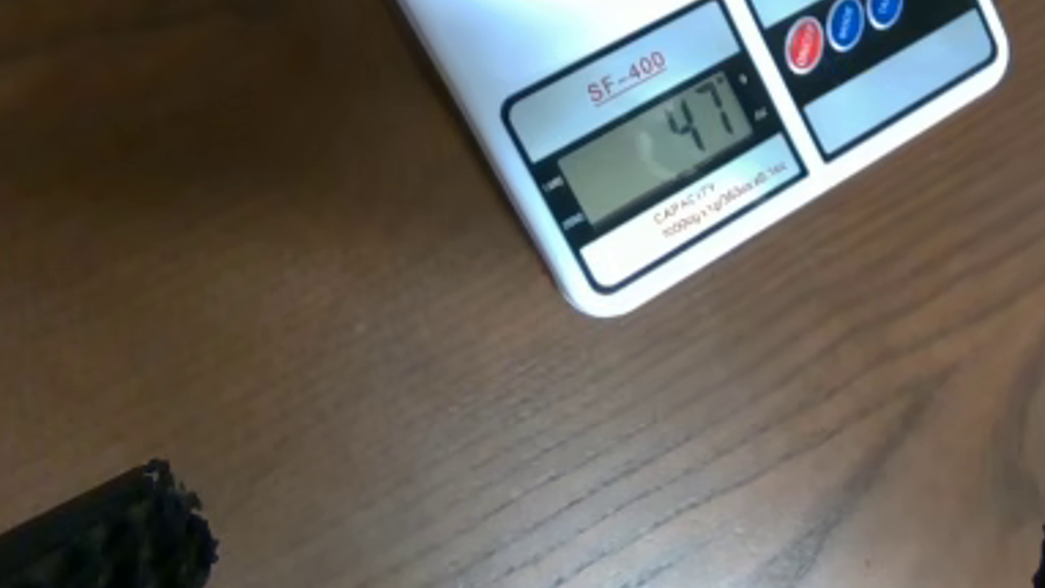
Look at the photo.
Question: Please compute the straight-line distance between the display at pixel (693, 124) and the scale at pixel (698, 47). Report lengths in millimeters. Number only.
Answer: 20

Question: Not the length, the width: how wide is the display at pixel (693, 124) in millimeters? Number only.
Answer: 19

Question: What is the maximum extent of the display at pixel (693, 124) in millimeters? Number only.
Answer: 51

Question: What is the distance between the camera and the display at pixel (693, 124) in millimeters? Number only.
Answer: 231

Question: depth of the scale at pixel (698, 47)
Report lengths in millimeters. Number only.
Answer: 232

